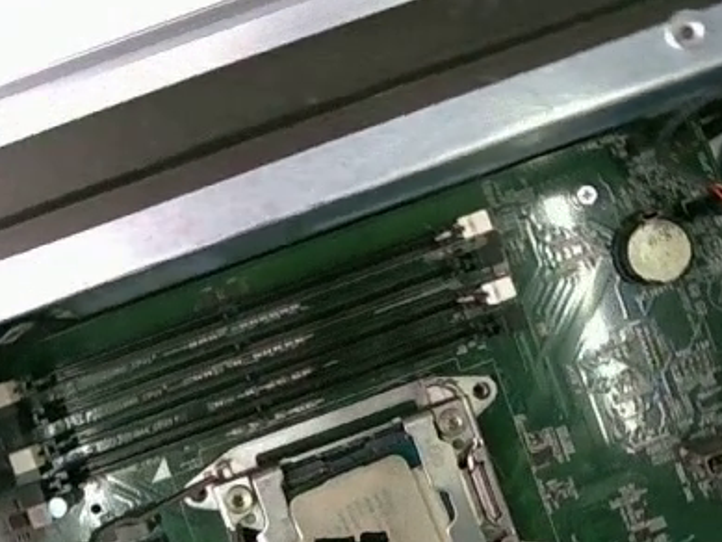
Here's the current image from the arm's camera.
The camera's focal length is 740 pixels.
**More than 3.6 in between the camera and the cpu located at (362, 507)?
1: Yes
2: No**
1

**closer one? the point at (604, 56) / the point at (227, 342)
1: the point at (227, 342)
2: the point at (604, 56)**
2

**Work out how far the point at (507, 309) is from the camera's viewpoint.
1: 9.3 in
2: 18.6 in**
1

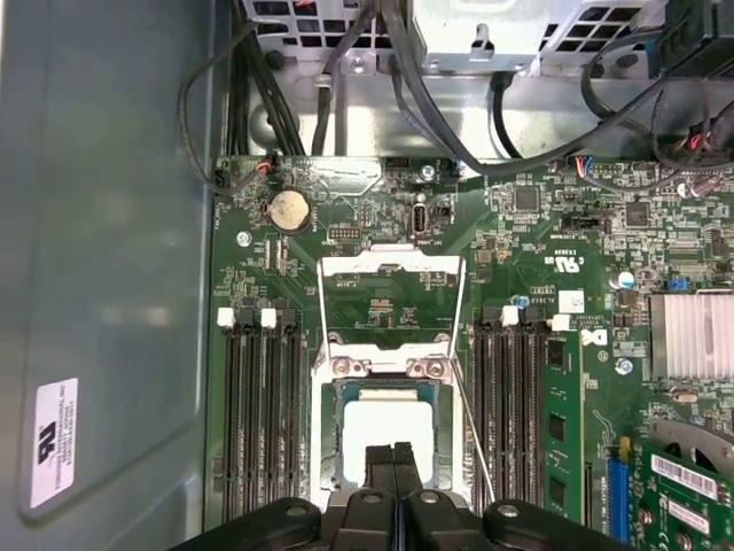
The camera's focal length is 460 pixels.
**More than 3 in between the camera and the point at (95, 253)?
1: No
2: Yes**
2

**closer one? the point at (46, 90) / the point at (120, 441)
1: the point at (120, 441)
2: the point at (46, 90)**
2

**Work out how far the point at (721, 243) is from the camera's viewpoint.
1: 19.2 in
2: 13.3 in
3: 6.4 in
4: 9.2 in**
4

